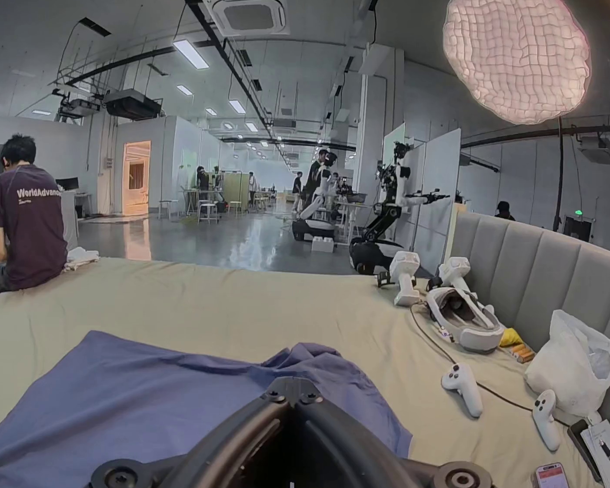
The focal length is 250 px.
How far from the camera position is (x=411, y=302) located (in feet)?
2.571

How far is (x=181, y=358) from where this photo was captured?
1.353ft

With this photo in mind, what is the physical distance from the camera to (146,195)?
6.428 meters

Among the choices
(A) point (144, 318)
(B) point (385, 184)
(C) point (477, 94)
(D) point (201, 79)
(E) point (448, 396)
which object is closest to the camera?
(E) point (448, 396)

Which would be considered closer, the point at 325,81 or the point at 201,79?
the point at 201,79

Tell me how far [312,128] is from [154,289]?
7.543 meters

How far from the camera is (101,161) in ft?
17.129

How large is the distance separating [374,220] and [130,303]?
101.23 inches

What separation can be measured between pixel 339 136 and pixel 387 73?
93.16 inches

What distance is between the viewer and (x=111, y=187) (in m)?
5.805

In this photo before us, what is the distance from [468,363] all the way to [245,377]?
523mm

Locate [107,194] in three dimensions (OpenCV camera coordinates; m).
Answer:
(-5.751, -1.629, 5.678)

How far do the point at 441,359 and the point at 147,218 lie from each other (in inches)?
268.06

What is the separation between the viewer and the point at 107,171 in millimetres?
5537

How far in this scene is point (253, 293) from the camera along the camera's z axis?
2.550 feet

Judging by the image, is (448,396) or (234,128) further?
(234,128)

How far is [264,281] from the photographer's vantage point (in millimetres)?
909

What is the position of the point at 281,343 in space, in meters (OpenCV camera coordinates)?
(-0.052, 0.224, 0.527)

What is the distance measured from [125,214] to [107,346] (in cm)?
738.3

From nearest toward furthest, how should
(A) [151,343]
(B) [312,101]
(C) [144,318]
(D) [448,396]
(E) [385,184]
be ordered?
(D) [448,396] < (A) [151,343] < (C) [144,318] < (E) [385,184] < (B) [312,101]

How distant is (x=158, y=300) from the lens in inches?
25.33

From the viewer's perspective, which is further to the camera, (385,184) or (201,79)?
(201,79)

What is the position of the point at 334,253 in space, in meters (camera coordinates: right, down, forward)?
(0.425, 0.140, 3.531)
